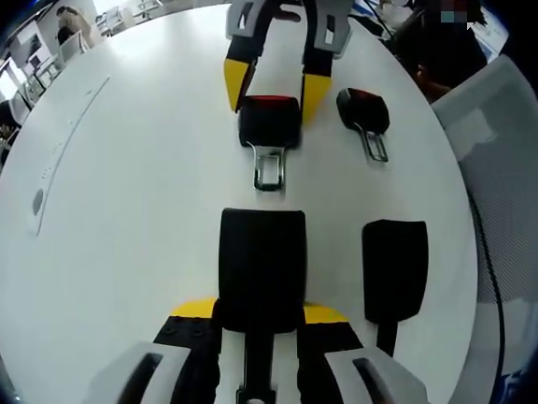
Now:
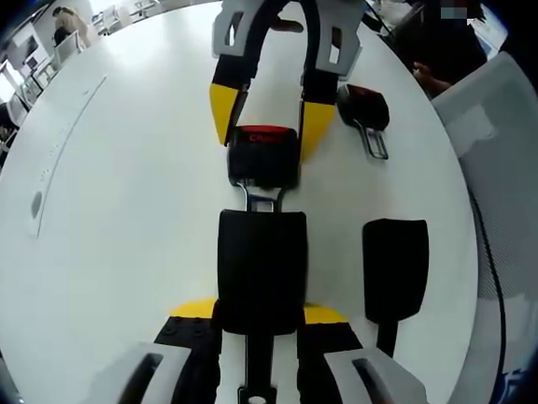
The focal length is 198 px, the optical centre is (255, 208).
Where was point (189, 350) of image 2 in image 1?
on the gripper
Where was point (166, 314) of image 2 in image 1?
[167, 314]
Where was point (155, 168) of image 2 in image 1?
[157, 168]
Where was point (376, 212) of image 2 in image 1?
[376, 213]
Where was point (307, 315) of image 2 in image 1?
[307, 315]
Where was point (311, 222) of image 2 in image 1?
[310, 222]
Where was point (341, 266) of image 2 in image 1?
[341, 267]
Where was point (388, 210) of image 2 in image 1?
[387, 211]
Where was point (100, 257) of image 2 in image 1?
[100, 255]
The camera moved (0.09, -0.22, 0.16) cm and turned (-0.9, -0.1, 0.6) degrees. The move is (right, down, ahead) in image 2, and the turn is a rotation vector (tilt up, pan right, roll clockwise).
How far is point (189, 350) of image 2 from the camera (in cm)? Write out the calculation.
Match in image 1: it moves with the camera, so can't triangulate
Depth by eye ≈ 5.9 cm
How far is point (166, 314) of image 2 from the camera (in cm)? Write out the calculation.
Match in image 1: (167, 314)
Lens distortion: too large to triangulate
Depth by eye ≈ 12.1 cm
